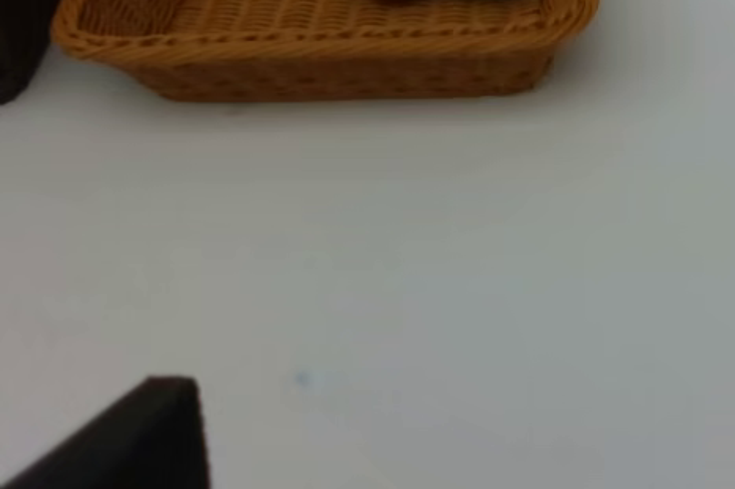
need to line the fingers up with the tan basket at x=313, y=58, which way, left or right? left
